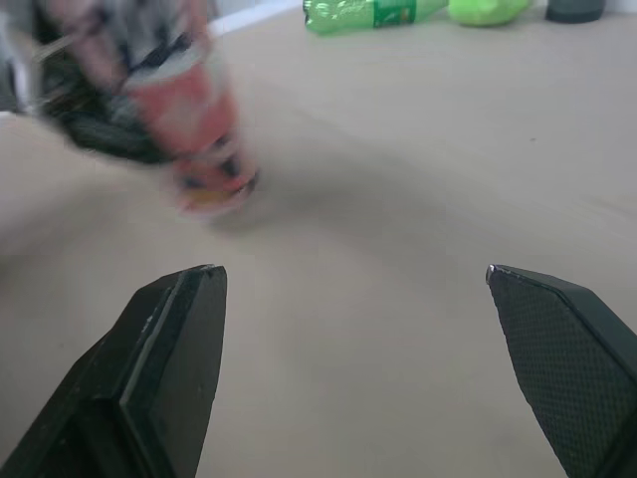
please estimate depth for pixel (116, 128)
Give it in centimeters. 22.2 cm
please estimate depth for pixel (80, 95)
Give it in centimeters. 21.9 cm
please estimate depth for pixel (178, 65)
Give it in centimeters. 19.5 cm
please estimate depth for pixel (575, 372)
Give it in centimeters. 6.7 cm
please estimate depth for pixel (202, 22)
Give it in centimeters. 19.6 cm
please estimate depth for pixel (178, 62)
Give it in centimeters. 19.5 cm
